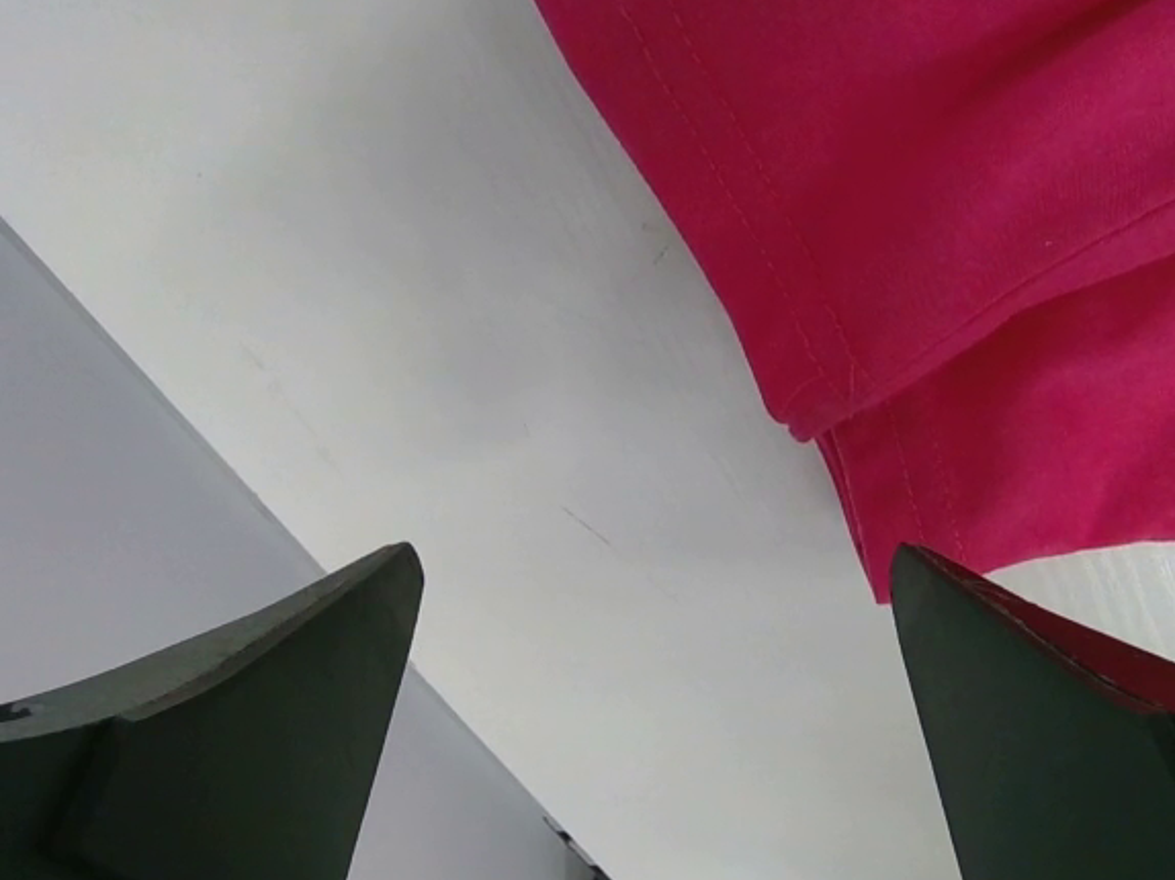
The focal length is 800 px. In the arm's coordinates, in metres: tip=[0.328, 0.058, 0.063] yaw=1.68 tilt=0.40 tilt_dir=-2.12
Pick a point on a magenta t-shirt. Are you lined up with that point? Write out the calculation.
Magenta t-shirt: pixel (1065, 211)
Going straight down, the gripper lands at: (712, 421)
Offset right in the picture ≈ 0.059 m
Offset up in the picture ≈ 0.061 m
Picture right, in the arm's axes = (cos(yaw), sin(yaw)) = (cos(1.68), sin(1.68)) = (-0.109, 0.994)
Picture up, in the arm's axes = (-sin(yaw), cos(yaw)) = (-0.994, -0.109)
Move = offset right * picture right + offset up * picture up = 0.059 * (-0.109, 0.994) + 0.061 * (-0.994, -0.109) = (-0.067, 0.052) m
Target = tip + move = (0.328, 0.058) + (-0.067, 0.052) = (0.261, 0.110) m
Distance to move = sqrt((-0.067)^2 + 0.052^2) = 0.085 m
Lined up (within 0.02 m)? 0.085 >= 0.02, so no
